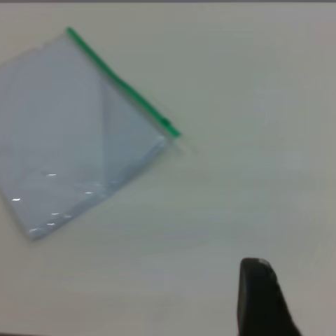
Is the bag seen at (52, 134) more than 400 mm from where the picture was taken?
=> yes
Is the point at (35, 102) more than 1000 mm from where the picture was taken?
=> no
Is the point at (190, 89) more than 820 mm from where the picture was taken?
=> no
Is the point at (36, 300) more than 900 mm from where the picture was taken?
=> no
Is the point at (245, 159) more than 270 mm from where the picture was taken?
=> yes
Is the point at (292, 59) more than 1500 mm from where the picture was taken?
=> no
